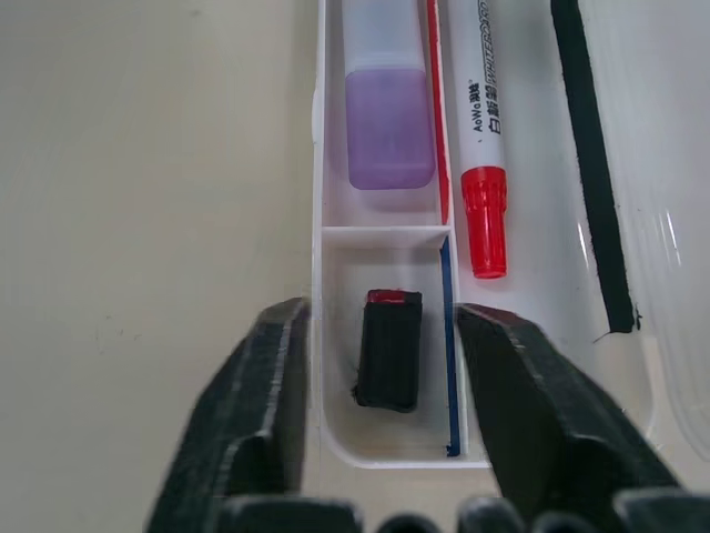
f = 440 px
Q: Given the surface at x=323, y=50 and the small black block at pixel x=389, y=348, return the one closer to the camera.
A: Should be the small black block at pixel x=389, y=348.
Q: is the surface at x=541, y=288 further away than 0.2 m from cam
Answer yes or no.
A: No.
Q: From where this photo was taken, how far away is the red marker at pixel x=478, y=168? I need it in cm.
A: Somewhere near 12.8 cm.
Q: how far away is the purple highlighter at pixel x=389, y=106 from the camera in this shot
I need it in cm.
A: Estimated at 13.0 cm.
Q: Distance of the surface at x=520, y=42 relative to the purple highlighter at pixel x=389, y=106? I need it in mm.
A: Straight line: 63 mm.
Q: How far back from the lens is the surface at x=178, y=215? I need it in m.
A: That's 0.138 m.
